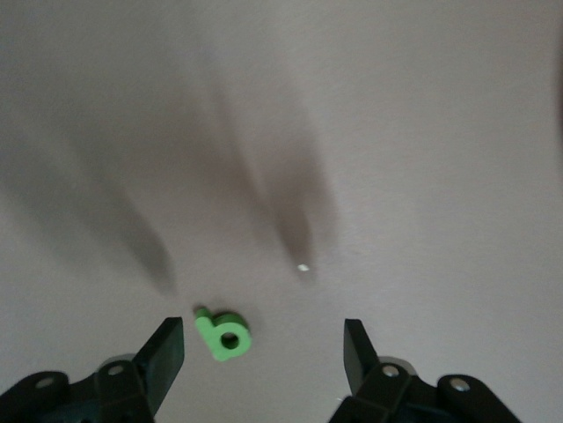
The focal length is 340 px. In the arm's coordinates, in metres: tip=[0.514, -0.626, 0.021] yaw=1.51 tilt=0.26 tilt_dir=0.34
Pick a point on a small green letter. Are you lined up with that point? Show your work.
Small green letter: pixel (225, 334)
Going straight down, the gripper lands at: (260, 310)
Error right in the image ≈ -0.021 m
Error up in the image ≈ -0.013 m
Image right, in the arm's axes = (cos(yaw), sin(yaw)) = (cos(1.51), sin(1.51)) = (0.061, 0.998)
Image up, in the arm's axes = (-sin(yaw), cos(yaw)) = (-0.998, 0.061)
Move = error right × image right + error up × image up = -0.021 × (0.061, 0.998) + (-0.013) × (-0.998, 0.061) = (0.012, -0.022) m
Goal = tip + move = (0.514, -0.626) + (0.012, -0.022) = (0.526, -0.648) m
Length of the move = √(0.012² + (-0.022)²) = 0.025 m
Lined up (within 0.02 m)? 0.025 ≥ 0.02, so no
